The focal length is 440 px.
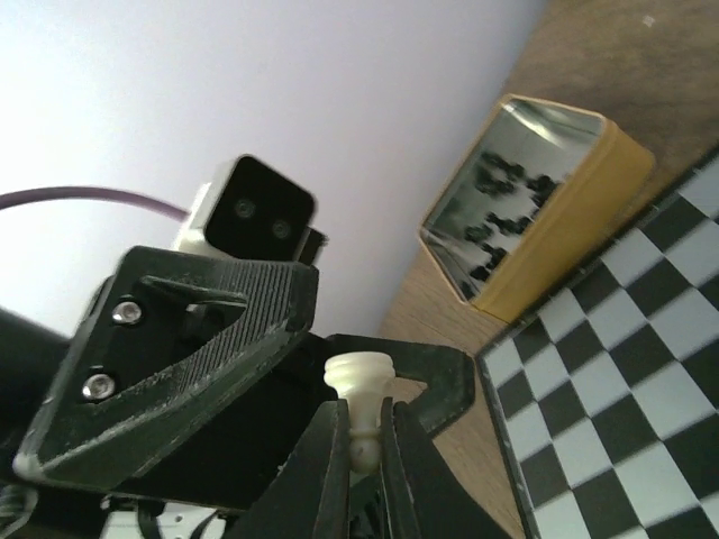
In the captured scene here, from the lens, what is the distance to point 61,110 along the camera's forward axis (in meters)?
0.526

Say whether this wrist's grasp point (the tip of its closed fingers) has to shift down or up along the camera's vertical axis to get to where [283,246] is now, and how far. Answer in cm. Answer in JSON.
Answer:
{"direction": "up", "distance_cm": 4.4}

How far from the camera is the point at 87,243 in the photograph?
565 mm

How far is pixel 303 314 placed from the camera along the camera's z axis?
90 mm

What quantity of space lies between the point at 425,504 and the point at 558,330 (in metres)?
0.306

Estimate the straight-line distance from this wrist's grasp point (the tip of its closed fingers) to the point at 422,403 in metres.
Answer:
0.035

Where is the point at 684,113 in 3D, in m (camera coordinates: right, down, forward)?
(0.246, -0.117, 0.326)

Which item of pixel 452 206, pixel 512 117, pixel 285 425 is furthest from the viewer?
pixel 452 206

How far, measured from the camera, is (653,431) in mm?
238

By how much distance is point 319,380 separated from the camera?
0.168 m

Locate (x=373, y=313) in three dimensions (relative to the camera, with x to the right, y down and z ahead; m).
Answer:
(0.025, 0.070, 0.695)

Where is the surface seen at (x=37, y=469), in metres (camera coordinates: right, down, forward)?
(-0.075, 0.047, 0.102)

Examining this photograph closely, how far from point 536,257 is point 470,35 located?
460mm

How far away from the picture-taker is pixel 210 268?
0.382 feet

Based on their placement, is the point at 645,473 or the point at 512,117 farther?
the point at 512,117

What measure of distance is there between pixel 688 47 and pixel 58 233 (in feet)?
2.269

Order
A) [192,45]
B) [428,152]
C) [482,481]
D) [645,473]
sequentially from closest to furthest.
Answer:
[645,473]
[482,481]
[192,45]
[428,152]

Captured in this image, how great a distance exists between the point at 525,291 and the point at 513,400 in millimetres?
87

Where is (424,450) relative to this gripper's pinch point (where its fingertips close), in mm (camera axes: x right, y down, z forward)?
(9, -7, -28)

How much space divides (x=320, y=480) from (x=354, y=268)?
0.614 meters

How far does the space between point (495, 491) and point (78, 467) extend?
313 mm

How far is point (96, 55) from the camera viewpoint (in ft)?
1.727

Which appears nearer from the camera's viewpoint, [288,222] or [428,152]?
[288,222]

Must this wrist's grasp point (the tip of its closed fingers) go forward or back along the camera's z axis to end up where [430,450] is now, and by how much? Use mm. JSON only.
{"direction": "back", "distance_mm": 28}

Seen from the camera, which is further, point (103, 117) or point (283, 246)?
point (103, 117)

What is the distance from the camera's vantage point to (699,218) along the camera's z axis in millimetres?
266

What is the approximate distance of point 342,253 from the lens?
0.663 metres
